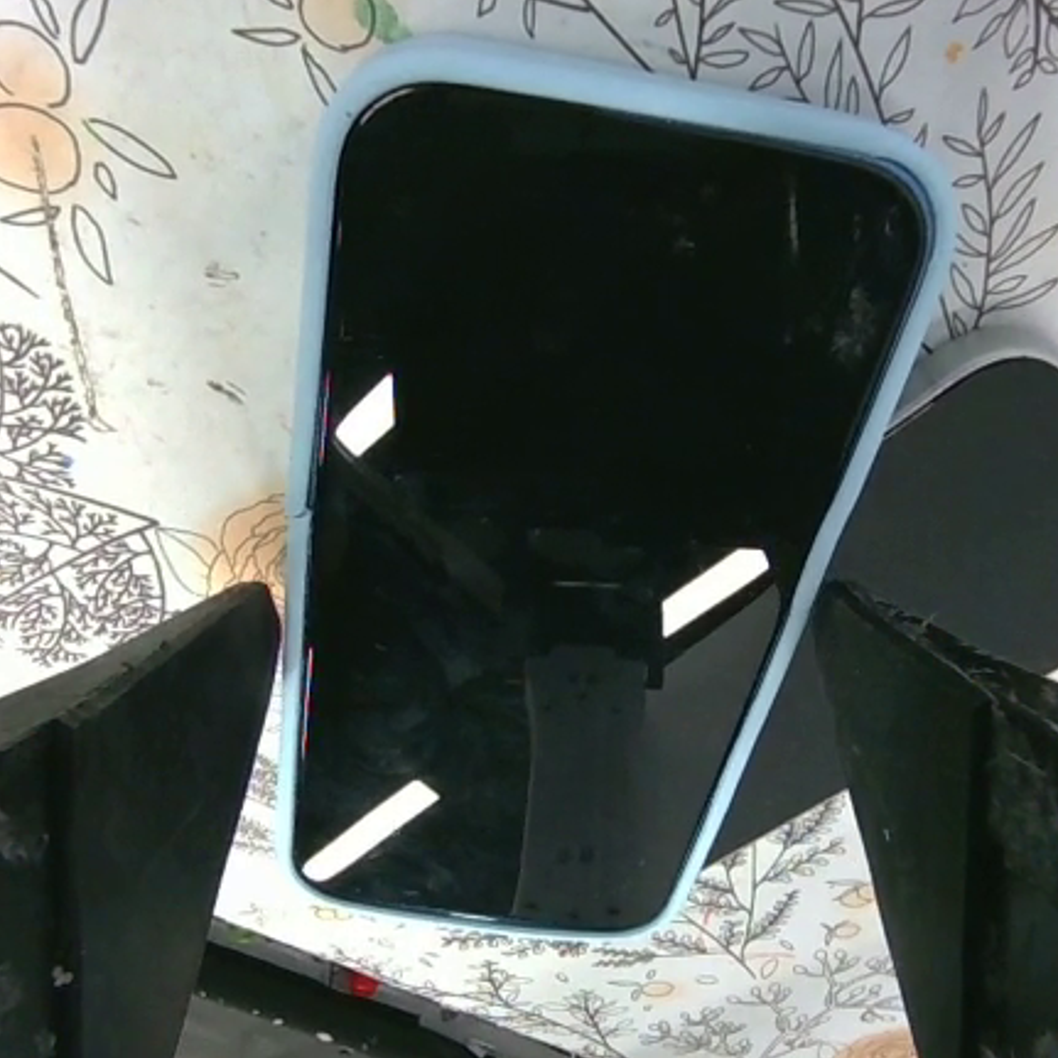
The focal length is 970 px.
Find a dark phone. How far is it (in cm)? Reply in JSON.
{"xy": [607, 335], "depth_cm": 12.3}
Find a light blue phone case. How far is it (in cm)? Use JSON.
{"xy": [423, 60], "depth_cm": 10.6}
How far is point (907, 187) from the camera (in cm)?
11.4
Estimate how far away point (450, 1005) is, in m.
0.263
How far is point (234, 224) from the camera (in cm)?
12.2
